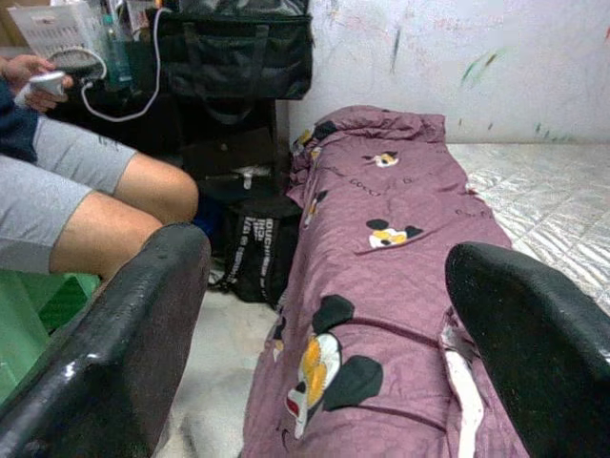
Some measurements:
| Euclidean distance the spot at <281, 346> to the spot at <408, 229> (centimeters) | 44.6 |
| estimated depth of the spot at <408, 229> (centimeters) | 87.0 |
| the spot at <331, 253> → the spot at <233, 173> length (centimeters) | 53.2 |
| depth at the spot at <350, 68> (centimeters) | 138.0 |
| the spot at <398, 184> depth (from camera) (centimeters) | 106.9 |
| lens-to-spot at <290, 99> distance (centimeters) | 107.8 |
